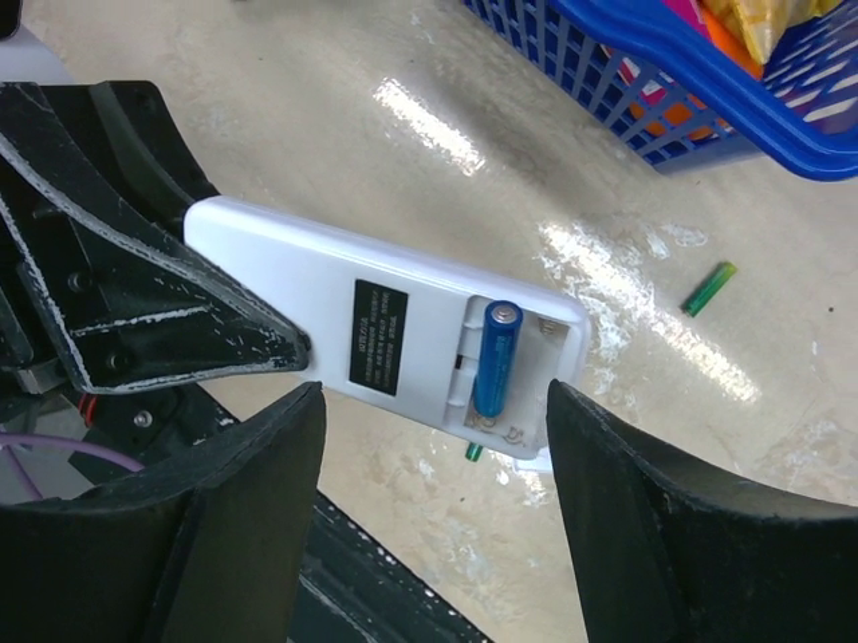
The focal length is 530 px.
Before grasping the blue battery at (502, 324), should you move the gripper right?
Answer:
Yes
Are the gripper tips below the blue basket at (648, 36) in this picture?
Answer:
Yes
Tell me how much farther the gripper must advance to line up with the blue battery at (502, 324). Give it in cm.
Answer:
0.7cm
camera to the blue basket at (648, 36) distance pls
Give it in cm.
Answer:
17.0cm
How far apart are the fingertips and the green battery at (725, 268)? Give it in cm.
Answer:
29.1cm
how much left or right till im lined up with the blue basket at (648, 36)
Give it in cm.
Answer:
Right 6.9cm
